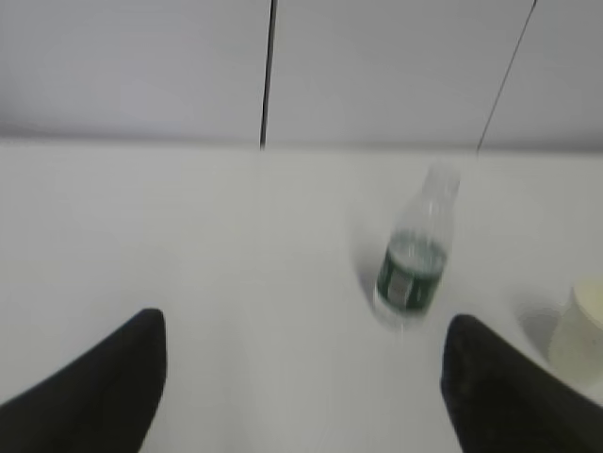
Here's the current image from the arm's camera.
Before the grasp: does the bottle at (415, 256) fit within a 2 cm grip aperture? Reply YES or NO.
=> NO
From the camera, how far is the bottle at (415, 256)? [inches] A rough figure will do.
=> ~17 in
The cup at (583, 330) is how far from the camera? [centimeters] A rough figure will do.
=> ~40 cm
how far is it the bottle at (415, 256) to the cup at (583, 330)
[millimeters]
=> ~154 mm
